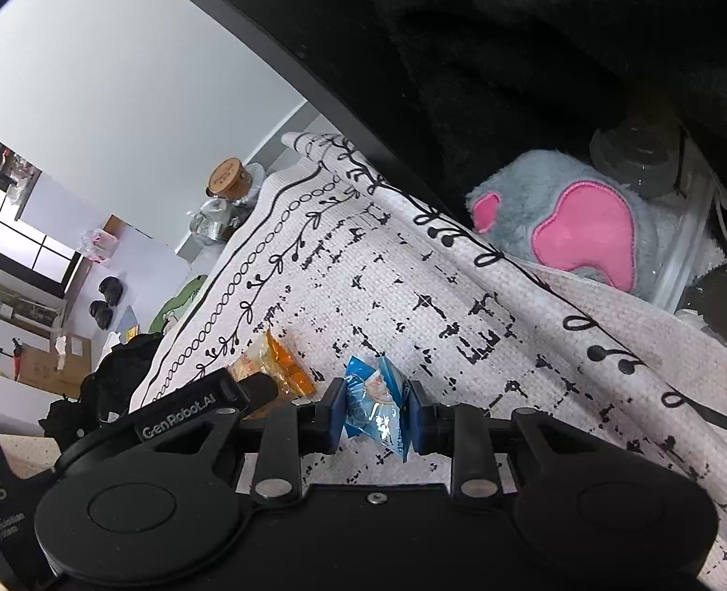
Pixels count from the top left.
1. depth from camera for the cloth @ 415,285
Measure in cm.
19.3 cm.
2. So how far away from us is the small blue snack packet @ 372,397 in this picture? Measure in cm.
13.2 cm.
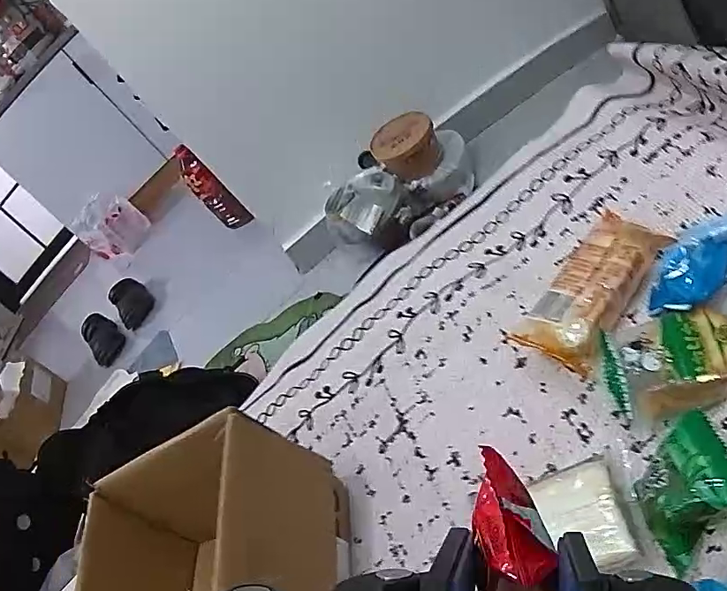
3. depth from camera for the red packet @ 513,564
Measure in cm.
11.7 cm.
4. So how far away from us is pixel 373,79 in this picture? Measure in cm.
134.8 cm.
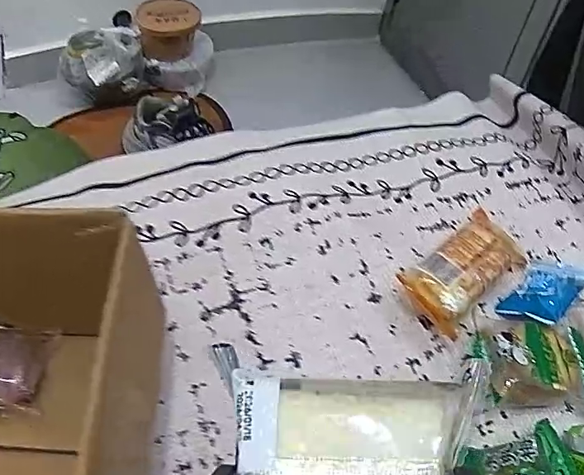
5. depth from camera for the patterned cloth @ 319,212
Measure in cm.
39.8 cm.
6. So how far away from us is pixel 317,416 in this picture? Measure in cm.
14.0 cm.
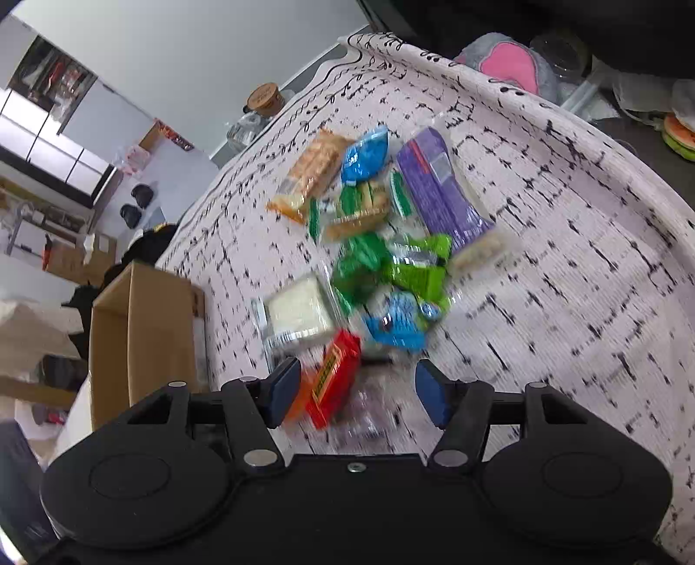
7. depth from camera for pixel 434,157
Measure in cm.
21.7 cm.
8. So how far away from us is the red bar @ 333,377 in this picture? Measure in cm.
20.9 cm.
